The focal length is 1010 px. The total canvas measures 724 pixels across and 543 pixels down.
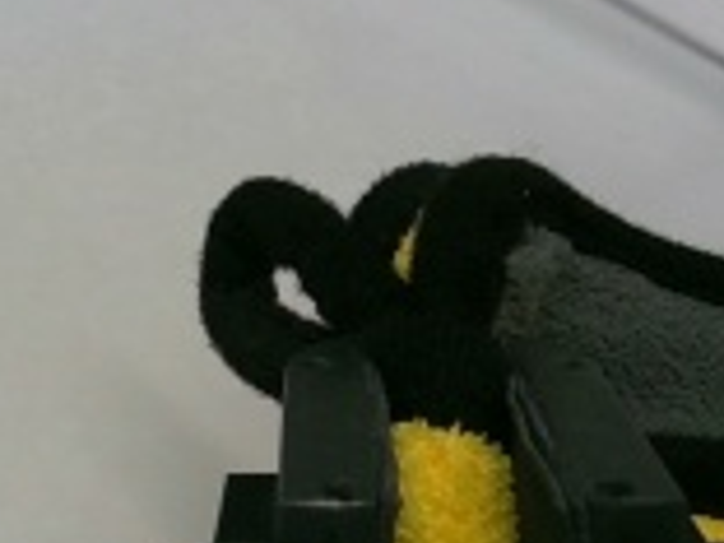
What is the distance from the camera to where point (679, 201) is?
207 millimetres

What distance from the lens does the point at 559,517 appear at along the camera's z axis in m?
0.079

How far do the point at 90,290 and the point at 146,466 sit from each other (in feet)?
0.139

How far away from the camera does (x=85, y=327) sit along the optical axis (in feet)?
0.640

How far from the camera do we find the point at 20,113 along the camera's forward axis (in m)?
0.232

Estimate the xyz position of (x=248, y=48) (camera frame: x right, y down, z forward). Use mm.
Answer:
(-27, -52, 241)

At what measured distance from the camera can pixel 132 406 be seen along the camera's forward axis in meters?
0.184

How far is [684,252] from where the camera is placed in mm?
198

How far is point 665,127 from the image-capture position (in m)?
0.220

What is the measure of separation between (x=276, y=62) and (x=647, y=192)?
89 mm

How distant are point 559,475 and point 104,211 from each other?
15.2cm

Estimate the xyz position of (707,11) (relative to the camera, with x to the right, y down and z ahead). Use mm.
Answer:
(80, -60, 241)

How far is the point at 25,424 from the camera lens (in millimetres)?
183

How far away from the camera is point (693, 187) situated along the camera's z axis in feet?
0.688

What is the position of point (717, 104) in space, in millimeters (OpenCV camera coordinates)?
(77, -36, 224)
